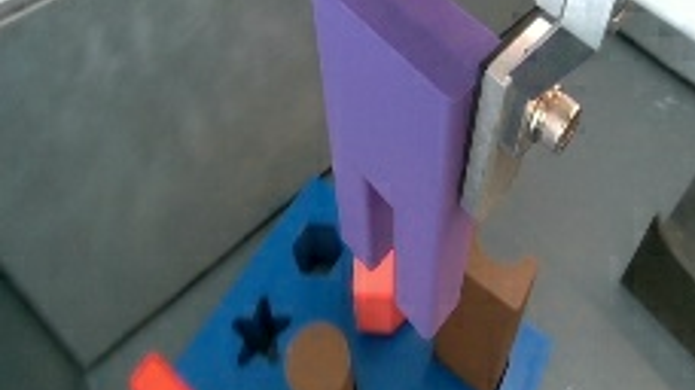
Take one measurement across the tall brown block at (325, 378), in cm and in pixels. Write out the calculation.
Actual span ≈ 3.7 cm
Edge pixels: (291, 384), (351, 375)
Span in pixels = √((351 − 291)² + (384 − 375)²) = 61 px
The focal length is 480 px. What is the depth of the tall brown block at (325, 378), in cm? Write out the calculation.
Depth = focal length × actual span / span in pixels = 480 × 3.7 / 61 = 29.1 cm
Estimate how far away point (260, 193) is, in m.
0.464
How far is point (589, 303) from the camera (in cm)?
42.3
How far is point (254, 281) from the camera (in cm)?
38.4
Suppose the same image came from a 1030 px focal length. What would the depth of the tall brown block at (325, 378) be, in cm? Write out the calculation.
Depth = focal length × actual span / span in pixels = 1030 × 3.7 / 61 = 62.5 cm
